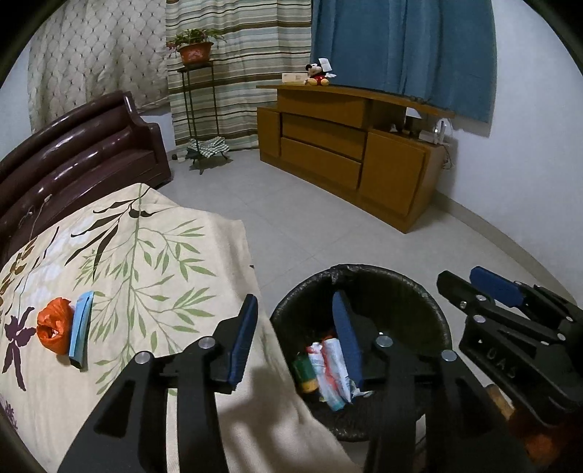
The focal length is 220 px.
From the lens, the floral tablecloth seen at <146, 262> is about 18.8 centimetres away.
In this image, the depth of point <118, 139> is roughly 134.6 centimetres.
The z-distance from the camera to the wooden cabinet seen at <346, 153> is 115.9 centimetres.
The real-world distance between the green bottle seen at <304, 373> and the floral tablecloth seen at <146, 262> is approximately 24.0 centimetres.
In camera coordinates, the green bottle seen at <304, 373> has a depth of 26.9 centimetres.
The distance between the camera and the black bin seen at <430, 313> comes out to 26.1 centimetres.
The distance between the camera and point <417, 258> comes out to 100.4 centimetres.
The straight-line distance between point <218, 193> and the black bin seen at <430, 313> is 146.1 centimetres.
